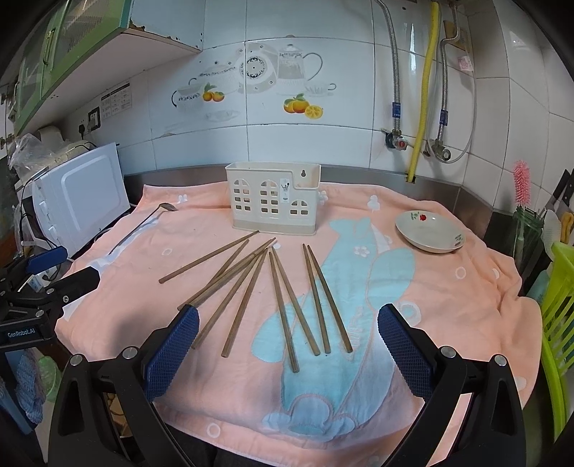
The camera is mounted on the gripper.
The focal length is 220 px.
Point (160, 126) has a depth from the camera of 20.8 inches.
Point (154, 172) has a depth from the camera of 23.6 inches.
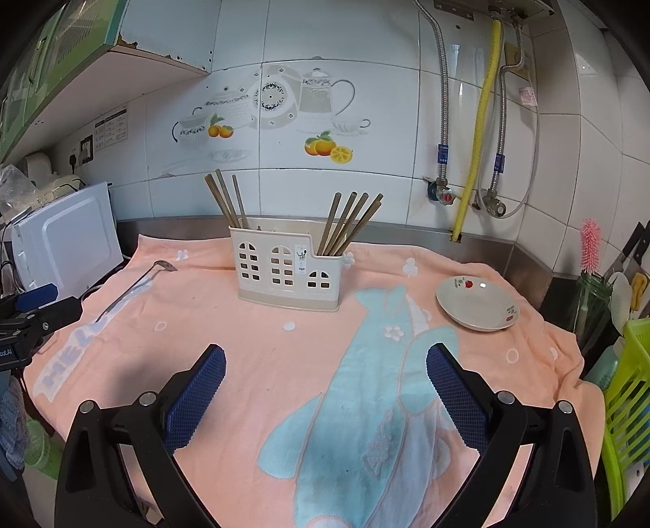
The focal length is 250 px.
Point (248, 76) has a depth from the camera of 15.2 inches.
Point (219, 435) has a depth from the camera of 8.8 inches.
